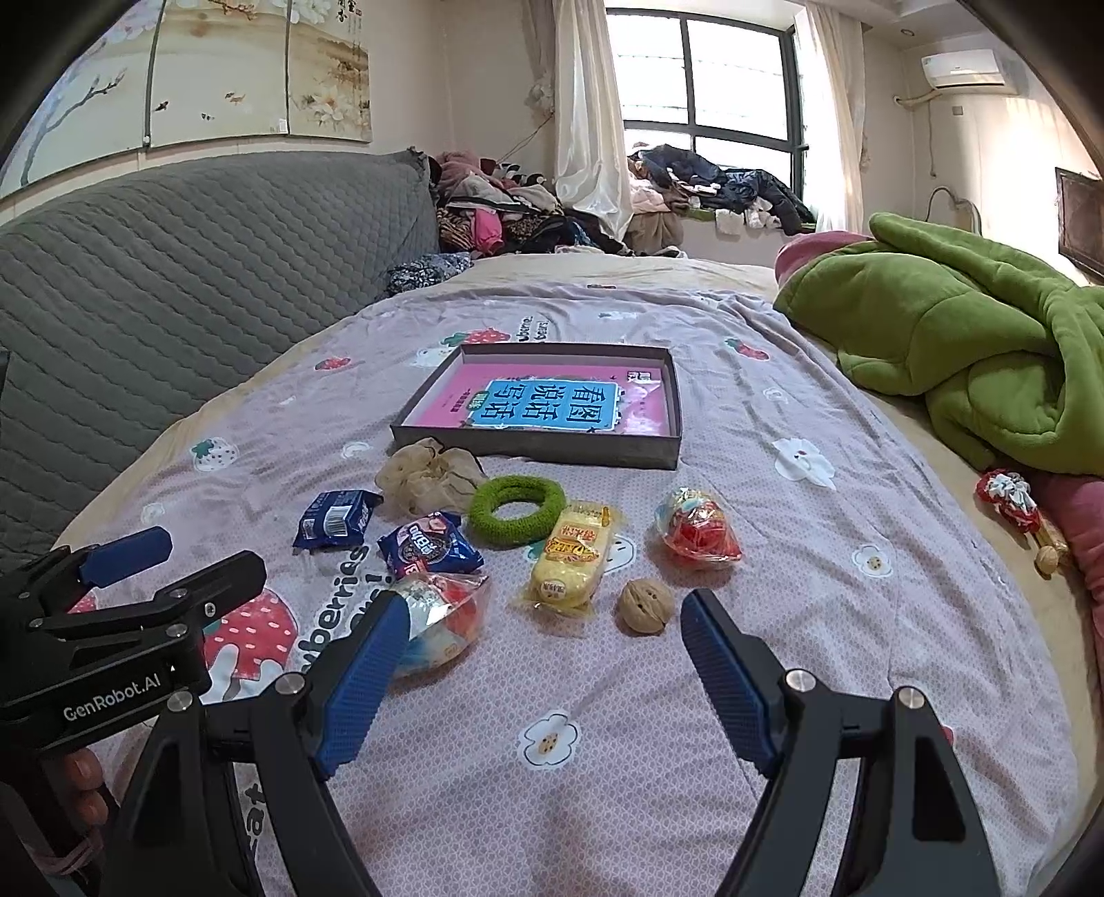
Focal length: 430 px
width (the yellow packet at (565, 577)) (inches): 1.6
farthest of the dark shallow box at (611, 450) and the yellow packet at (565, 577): dark shallow box
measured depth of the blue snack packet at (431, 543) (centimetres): 29.1
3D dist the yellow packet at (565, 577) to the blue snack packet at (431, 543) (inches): 4.0
